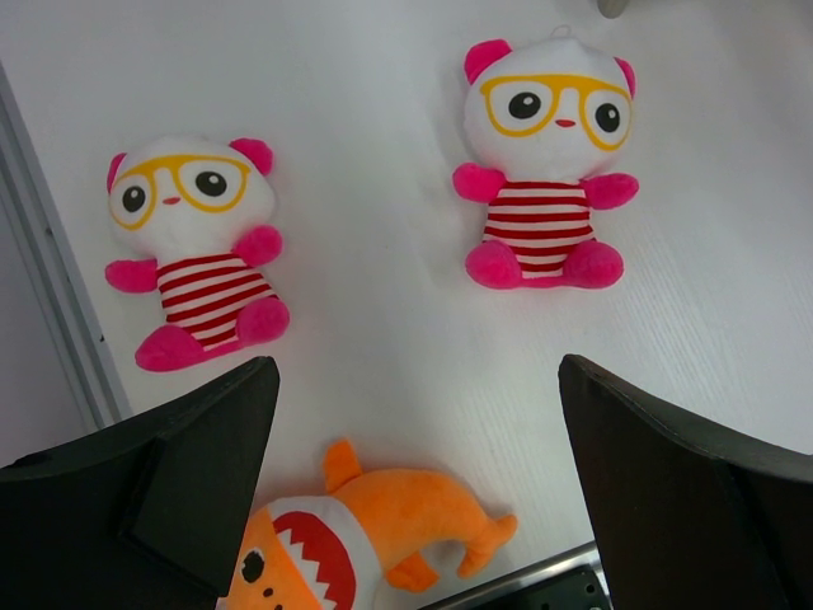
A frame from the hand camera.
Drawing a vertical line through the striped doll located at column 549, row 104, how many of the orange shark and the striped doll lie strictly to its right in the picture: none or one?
none
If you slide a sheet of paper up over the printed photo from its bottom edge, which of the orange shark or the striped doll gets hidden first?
the orange shark
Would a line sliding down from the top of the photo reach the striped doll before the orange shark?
yes
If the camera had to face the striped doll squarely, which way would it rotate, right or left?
right
